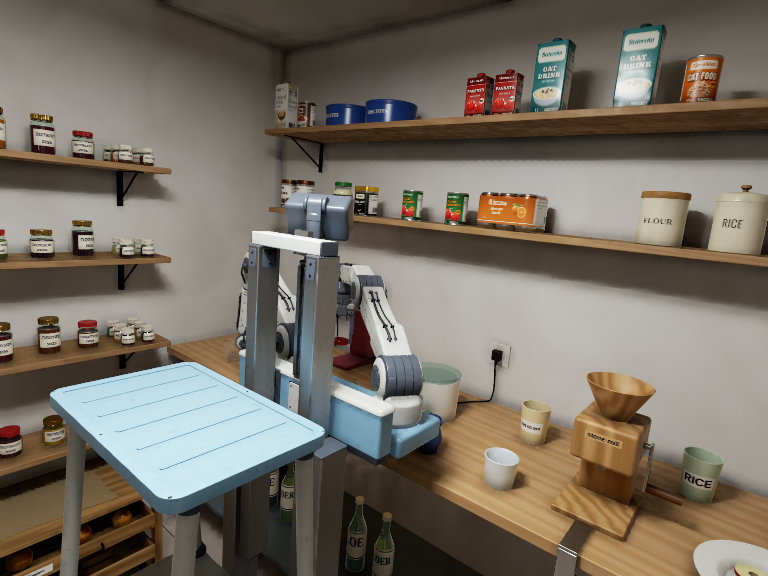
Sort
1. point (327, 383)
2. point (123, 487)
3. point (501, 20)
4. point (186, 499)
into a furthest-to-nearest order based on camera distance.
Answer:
point (123, 487), point (501, 20), point (327, 383), point (186, 499)

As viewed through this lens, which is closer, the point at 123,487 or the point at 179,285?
the point at 123,487

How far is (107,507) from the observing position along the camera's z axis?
1.642 meters

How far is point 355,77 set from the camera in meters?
2.062

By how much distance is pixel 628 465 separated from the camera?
104.0 cm

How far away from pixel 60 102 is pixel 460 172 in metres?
1.459

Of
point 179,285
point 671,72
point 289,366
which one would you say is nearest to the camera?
point 289,366

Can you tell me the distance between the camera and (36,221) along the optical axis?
5.443 ft

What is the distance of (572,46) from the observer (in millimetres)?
1290

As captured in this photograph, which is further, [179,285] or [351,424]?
[179,285]

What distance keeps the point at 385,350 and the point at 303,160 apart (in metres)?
1.494

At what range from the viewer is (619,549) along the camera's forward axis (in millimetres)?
1002

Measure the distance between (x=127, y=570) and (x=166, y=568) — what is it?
736mm

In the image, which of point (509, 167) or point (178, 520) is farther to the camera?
point (509, 167)

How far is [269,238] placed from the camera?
1.049 m

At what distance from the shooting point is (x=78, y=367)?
184.5cm

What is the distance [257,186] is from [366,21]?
0.920 metres

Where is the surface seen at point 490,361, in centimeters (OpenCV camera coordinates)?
(39.9, 27.5, 174.6)

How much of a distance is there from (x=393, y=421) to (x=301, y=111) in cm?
142.7

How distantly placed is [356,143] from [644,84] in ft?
3.979

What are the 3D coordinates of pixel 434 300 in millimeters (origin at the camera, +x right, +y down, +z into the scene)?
(205, 51, 1894)

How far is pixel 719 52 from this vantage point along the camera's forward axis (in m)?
1.251

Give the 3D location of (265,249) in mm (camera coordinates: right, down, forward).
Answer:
(-274, -89, 1080)
